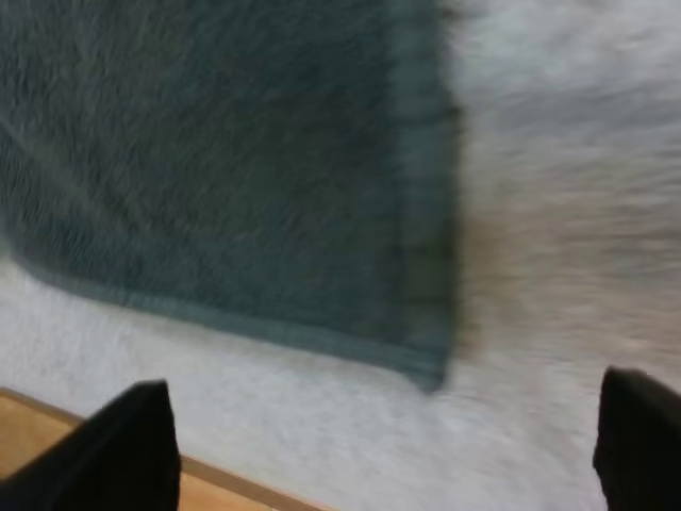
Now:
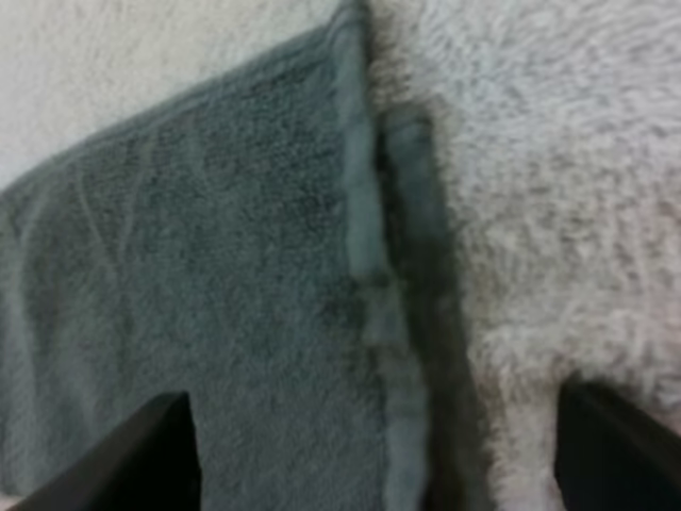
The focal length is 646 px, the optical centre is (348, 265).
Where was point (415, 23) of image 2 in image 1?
out of view
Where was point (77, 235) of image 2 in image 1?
out of view
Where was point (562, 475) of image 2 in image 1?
on the gripper
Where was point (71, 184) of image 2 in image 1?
out of view
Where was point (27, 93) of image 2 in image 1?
out of view
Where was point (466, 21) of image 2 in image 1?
out of view
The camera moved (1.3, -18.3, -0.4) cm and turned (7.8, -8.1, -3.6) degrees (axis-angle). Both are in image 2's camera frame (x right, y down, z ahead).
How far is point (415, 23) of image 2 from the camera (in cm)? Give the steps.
Match in image 1: out of view, so can't triangulate
Estimated depth: about 11.9 cm
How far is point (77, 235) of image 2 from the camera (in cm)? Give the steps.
Match in image 1: out of view, so can't triangulate
Estimated depth: about 18.3 cm
